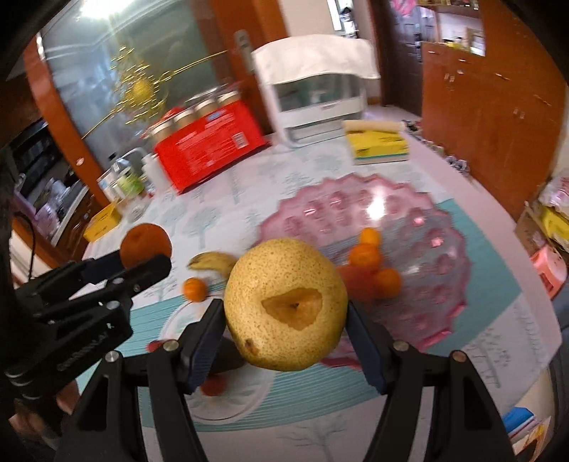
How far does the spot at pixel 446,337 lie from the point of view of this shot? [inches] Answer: 8.0 inches
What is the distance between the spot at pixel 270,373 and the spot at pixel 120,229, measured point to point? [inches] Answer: 24.9 inches
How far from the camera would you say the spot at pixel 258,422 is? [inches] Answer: 7.8 inches
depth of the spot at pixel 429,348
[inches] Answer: 8.0 inches
